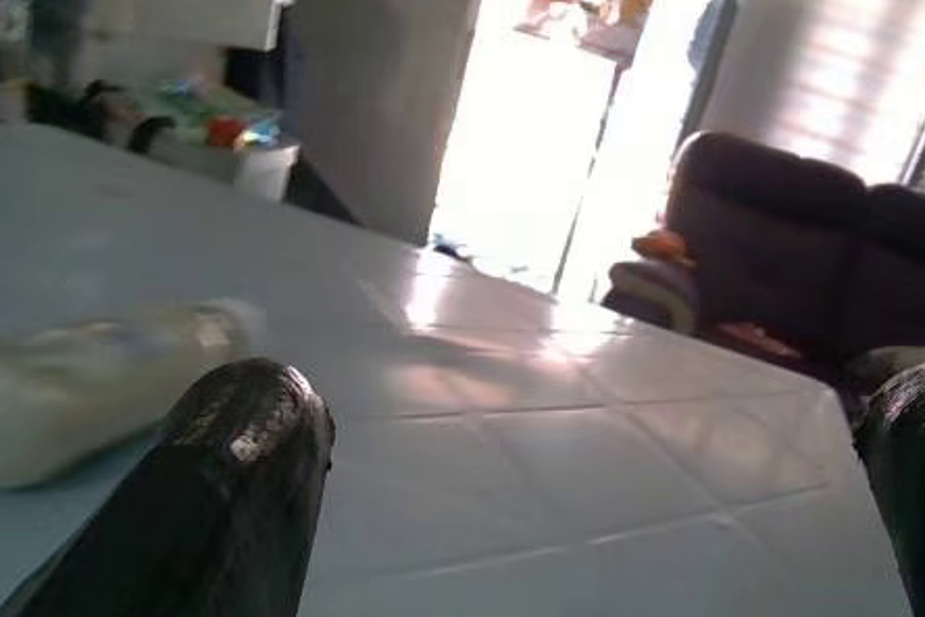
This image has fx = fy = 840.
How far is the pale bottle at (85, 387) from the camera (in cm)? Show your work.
Real size ≈ 4.3 cm
Endpoints: (75, 322), (97, 454)
Size in pixels = sqrt((97 - 75)^2 + (454 - 322)^2) = 134 px
Distance = focal length * real size / size in pixels = 840 * 4.3 / 134 = 27.0 cm
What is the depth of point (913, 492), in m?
0.088
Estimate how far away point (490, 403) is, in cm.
43.0
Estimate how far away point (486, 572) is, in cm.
28.4
